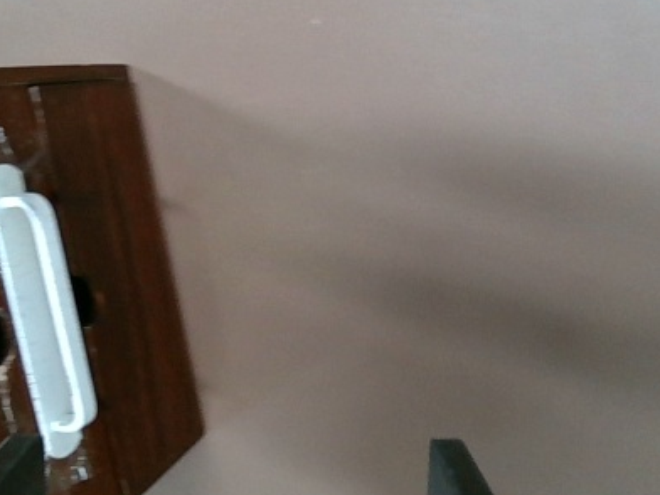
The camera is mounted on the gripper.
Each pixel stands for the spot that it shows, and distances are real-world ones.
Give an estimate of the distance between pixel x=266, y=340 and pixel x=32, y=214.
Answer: 238 millimeters.
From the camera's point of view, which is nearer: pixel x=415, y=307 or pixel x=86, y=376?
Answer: Pixel x=86, y=376.
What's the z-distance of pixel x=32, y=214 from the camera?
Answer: 406 millimeters.
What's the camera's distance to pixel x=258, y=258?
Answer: 550 millimeters.
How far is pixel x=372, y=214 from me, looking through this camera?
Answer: 499 millimeters.
